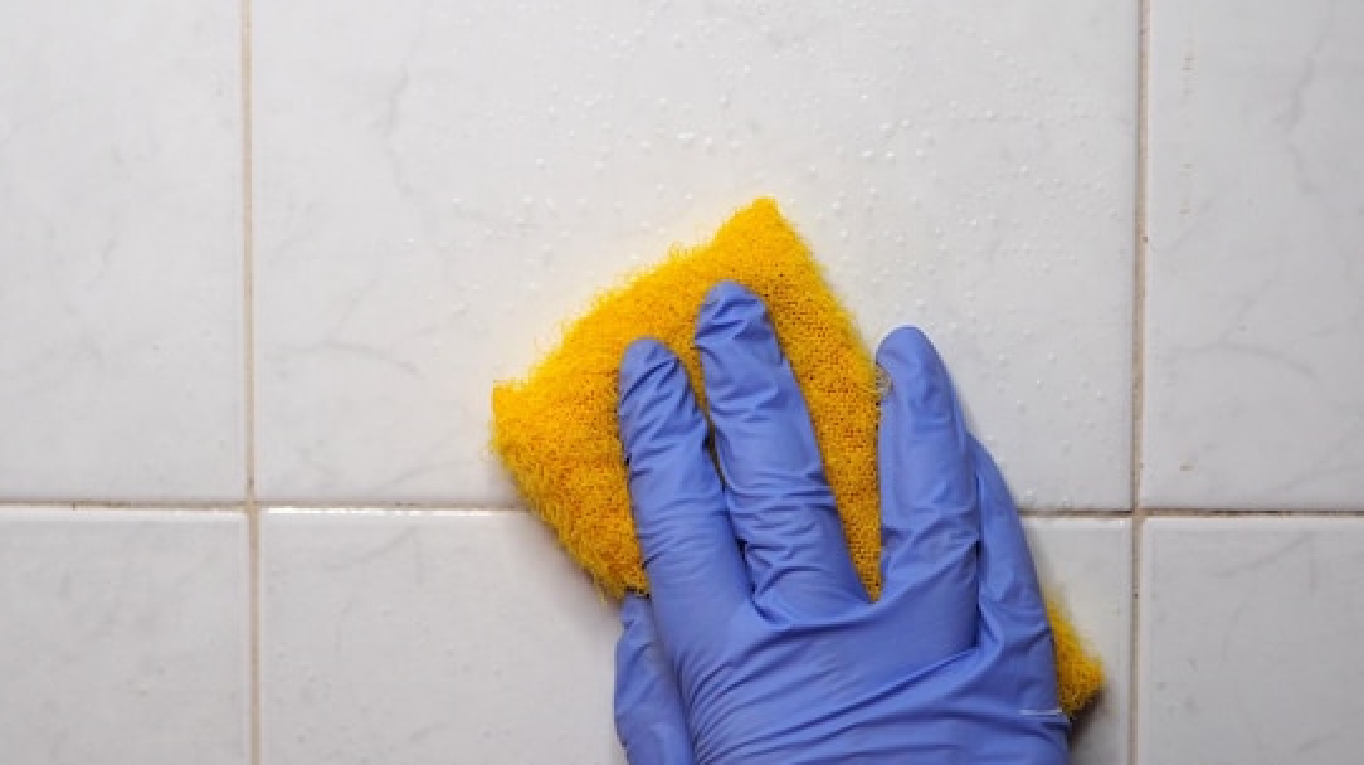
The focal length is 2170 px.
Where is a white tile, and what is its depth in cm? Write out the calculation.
Pixel: (522, 756)
Edge pixels: (265, 748), (1118, 756)
Apparent size = sqrt((1118 - 265)^2 + (756 - 748)^2) = 853 px
Actual size: about 19.8 cm
Distance from the camera = focal length * actual size / apparent size = 2170 * 19.8 / 853 = 50.4 cm
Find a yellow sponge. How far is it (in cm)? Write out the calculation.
Pixel: (665, 310)
Edge pixels: (544, 361), (1098, 663)
Apparent size = sqrt((1098 - 544)^2 + (663 - 361)^2) = 631 px
Actual size: about 14.2 cm
Distance from the camera = focal length * actual size / apparent size = 2170 * 14.2 / 631 = 48.8 cm
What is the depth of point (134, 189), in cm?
50.3
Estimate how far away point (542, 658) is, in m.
0.503
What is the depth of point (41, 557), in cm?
50.8
